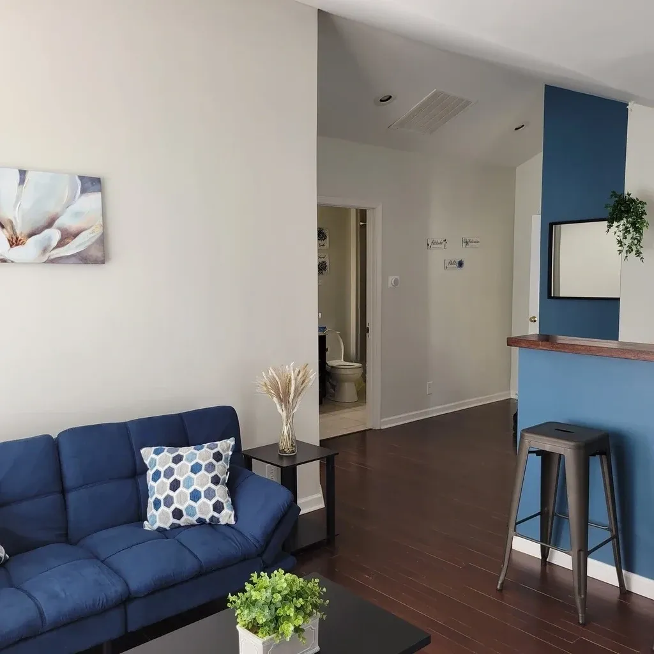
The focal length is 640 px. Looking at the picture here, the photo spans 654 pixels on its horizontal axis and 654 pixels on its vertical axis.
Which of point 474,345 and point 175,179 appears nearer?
point 175,179

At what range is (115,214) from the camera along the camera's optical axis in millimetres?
3055

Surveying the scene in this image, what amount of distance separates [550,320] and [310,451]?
3273 mm

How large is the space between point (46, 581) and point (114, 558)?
0.27m

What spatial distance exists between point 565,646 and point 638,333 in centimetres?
279

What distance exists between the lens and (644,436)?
286cm

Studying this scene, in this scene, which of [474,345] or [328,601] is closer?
[328,601]

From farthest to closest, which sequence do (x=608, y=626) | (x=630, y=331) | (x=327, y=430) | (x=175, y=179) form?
(x=327, y=430), (x=630, y=331), (x=175, y=179), (x=608, y=626)

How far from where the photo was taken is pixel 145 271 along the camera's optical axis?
10.4 feet

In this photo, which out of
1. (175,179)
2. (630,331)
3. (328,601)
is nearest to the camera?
(328,601)

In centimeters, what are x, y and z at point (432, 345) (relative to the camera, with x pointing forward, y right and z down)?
(637, 104, 19)

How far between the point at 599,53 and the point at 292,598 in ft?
9.93

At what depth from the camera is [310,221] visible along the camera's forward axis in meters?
3.81

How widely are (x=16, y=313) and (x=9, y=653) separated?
4.47 feet

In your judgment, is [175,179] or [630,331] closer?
[175,179]

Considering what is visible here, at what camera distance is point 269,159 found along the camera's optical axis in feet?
11.8

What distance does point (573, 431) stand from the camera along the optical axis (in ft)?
9.56

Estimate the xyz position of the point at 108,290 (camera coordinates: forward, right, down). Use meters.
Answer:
(3.05, -1.04, -0.17)

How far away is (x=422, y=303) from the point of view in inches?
246

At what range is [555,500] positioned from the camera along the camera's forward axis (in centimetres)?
315

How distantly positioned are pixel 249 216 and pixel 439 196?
323 centimetres

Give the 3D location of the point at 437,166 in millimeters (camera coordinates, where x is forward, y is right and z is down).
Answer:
(6242, 1072, -1564)

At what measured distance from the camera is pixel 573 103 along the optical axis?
538 centimetres
